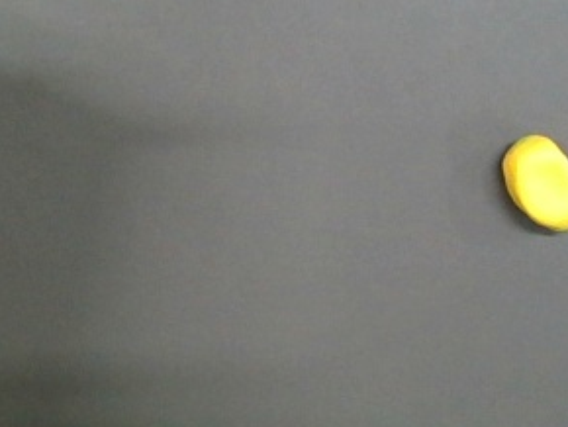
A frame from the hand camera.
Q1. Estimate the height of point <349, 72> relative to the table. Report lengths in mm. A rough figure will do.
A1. 0 millimeters

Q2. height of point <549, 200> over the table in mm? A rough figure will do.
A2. 32 millimeters

